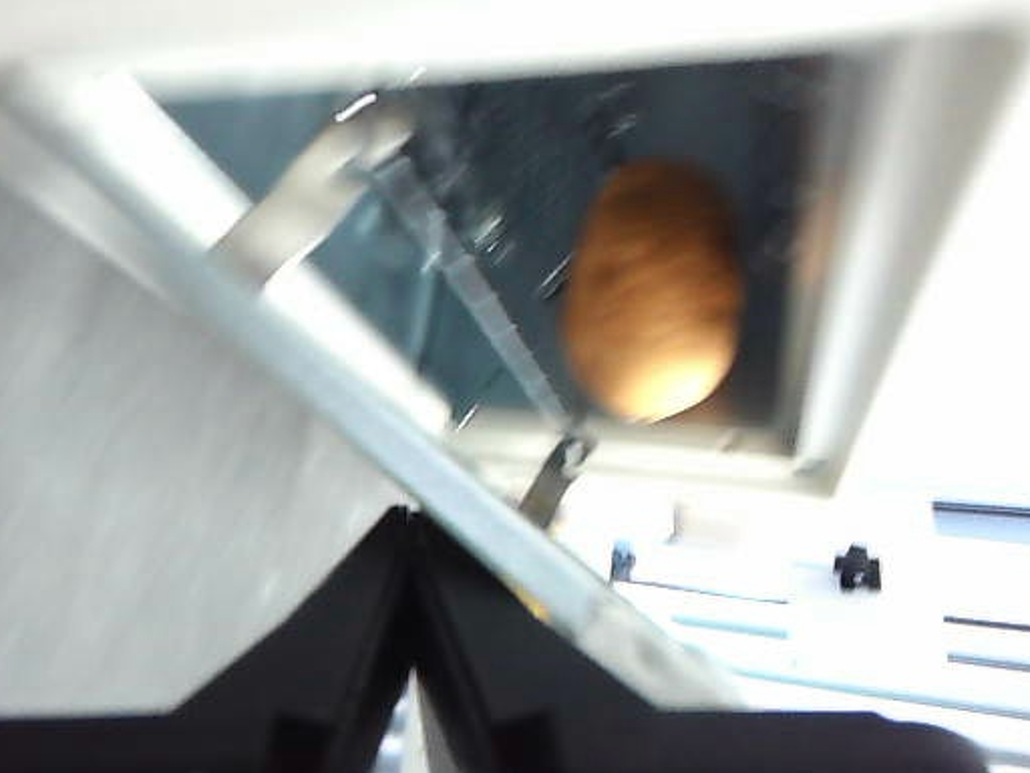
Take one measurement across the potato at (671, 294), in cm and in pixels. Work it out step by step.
Physical size ~ 5.6 cm
Endpoints: (569, 281), (742, 303)
Size in pixels = sqrt((742 - 569)**2 + (303 - 281)**2) = 174 px
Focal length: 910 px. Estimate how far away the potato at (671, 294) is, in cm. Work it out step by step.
Depth = focal length * physical size / size in pixels = 910 * 5.6 / 174 = 29.3 cm
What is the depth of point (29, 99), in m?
0.16
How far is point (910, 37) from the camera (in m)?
0.13
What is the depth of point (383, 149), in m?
0.17
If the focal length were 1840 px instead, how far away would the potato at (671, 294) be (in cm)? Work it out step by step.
Depth = focal length * physical size / size in pixels = 1840 * 5.6 / 174 = 59.2 cm
